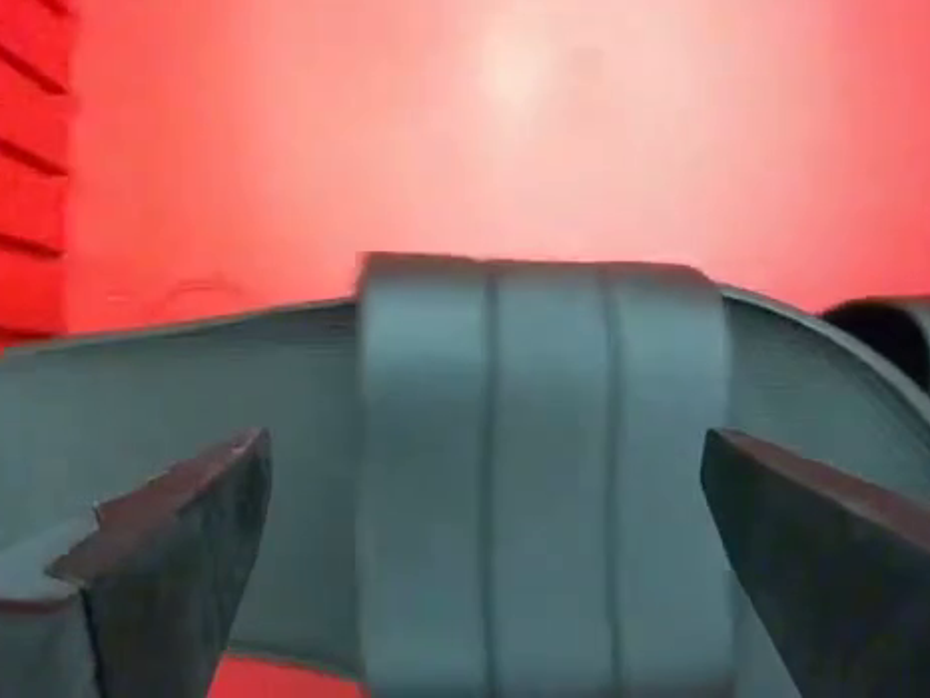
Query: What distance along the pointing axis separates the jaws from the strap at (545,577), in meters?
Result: 0.022 m
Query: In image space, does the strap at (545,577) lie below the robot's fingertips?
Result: Yes
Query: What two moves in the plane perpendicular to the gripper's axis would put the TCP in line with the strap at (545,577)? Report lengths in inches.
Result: Right by 0.7 in; down by 1.8 in
